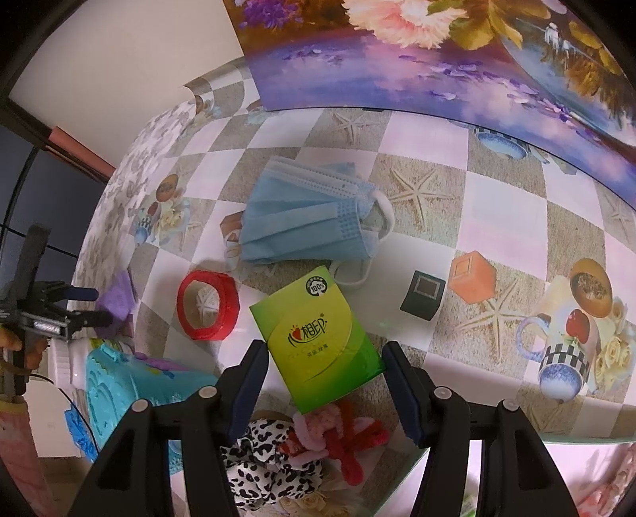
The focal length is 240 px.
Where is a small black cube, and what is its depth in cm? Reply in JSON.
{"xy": [421, 296], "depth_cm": 13.1}
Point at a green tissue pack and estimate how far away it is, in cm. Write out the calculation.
Location: (318, 338)
Edges: (283, 288), (346, 395)
Apparent span = √((346 − 283)² + (395 − 288)²) = 124 px
Physical span ≈ 6.1 cm
Depth = focal length × physical span / apparent span = 240 × 6.1 / 124 = 11.8 cm
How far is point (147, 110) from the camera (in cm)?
38.7
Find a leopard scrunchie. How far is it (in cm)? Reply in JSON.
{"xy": [266, 449], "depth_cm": 11.2}
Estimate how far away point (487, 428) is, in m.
0.057
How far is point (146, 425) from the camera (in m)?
0.051
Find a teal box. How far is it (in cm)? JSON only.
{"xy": [131, 382], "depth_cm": 8.9}
